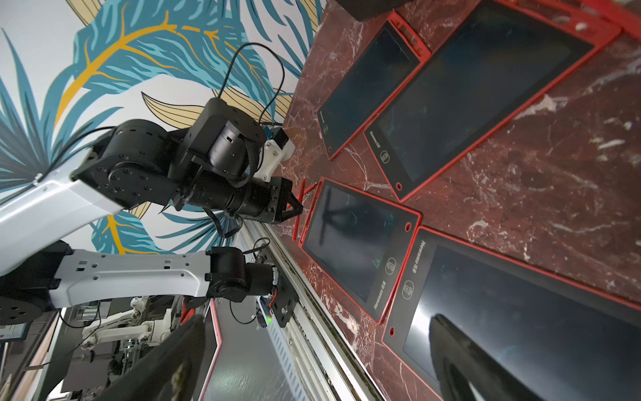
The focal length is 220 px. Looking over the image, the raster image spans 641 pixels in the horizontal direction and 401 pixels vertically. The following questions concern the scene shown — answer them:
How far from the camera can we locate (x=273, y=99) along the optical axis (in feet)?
2.20

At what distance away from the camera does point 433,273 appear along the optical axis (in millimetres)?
249

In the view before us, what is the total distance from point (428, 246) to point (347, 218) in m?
0.14

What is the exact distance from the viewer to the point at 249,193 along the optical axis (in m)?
0.32

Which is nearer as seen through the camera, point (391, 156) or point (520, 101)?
point (520, 101)

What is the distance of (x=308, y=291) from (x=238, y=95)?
52.2 cm

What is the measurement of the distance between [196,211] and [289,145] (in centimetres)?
45.2

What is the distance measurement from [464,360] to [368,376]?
0.909 ft

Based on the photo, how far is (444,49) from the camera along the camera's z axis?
0.30 metres

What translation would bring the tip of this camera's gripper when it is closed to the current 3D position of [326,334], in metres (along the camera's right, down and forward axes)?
(0.018, 0.152, 0.261)

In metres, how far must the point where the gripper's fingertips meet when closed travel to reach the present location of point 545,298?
0.20

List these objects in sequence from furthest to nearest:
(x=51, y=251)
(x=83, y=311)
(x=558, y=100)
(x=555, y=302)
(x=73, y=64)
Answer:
(x=83, y=311), (x=73, y=64), (x=51, y=251), (x=558, y=100), (x=555, y=302)

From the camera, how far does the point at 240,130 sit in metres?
0.24

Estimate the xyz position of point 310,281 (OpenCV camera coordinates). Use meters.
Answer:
(-0.007, 0.144, 0.417)

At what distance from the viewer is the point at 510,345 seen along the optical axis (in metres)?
0.19

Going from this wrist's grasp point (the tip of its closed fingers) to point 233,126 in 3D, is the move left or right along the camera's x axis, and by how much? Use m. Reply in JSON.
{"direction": "left", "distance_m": 0.086}

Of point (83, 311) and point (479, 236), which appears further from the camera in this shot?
point (83, 311)

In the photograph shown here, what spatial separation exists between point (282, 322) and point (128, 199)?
32.9 cm

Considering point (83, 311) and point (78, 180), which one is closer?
point (78, 180)

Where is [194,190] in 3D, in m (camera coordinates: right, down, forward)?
(-0.139, -0.008, 0.261)

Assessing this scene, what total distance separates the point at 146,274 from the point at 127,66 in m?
0.44

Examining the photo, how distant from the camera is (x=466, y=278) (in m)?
0.22

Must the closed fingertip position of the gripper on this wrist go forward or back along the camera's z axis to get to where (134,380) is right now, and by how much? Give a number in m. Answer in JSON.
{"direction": "back", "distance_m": 0.033}

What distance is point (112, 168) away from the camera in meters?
0.21

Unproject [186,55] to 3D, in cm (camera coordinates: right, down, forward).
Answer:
(-31.3, -32.2, 54.7)

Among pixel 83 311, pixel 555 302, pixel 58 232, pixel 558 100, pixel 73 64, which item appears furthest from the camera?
pixel 83 311

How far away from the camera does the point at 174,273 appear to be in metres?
0.37
